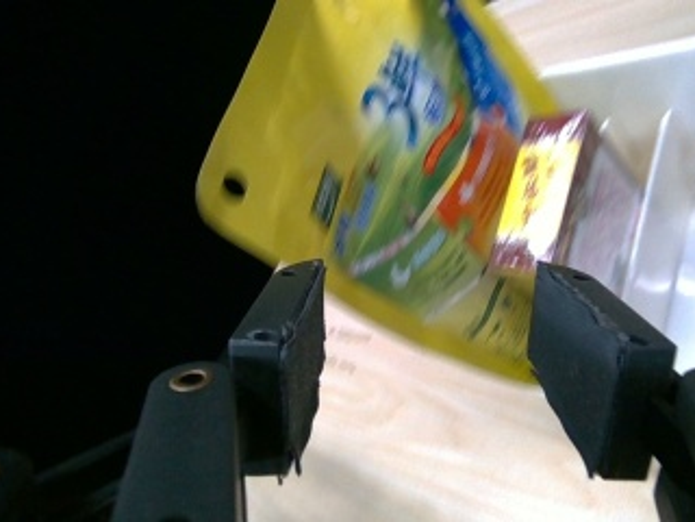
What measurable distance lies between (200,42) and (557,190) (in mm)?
1022

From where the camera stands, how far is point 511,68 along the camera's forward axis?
0.670ft

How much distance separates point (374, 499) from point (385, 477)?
0.016m

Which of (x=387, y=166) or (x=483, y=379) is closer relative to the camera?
(x=387, y=166)

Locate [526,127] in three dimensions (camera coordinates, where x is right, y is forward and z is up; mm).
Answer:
(71, 183, 53)

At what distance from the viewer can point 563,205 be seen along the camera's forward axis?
0.158m

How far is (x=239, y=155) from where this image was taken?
115mm

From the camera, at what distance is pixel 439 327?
0.539 feet

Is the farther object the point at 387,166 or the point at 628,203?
the point at 628,203

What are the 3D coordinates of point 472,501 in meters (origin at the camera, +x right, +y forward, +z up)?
(0.071, 0.262, -0.136)

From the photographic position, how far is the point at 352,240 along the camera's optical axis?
0.146 m

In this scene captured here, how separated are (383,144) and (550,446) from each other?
0.609 feet

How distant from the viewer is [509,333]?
18.7 centimetres

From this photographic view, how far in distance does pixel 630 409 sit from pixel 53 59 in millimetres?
1022

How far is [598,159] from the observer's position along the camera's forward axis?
16.8 cm

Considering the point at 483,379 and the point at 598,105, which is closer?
the point at 598,105

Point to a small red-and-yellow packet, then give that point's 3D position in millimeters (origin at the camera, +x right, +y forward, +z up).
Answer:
(546, 190), at (72, 166, 26)

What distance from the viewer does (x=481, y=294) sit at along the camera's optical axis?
0.576 feet
